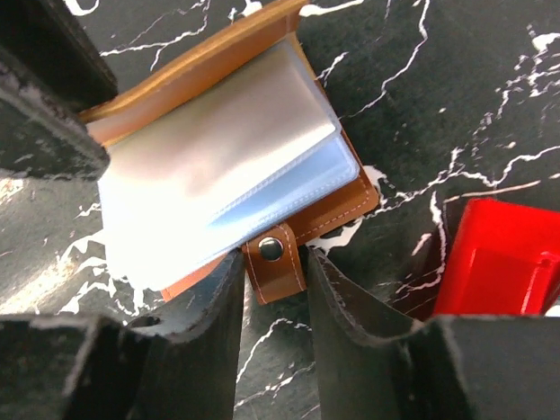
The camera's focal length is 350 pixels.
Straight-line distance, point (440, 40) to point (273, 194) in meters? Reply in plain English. Around 0.09 metres.
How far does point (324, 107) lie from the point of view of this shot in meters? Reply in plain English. It's about 0.11 metres away.
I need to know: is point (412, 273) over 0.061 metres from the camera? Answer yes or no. yes
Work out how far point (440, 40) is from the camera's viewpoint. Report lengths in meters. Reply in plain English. It's roughly 0.14 metres from the lens.
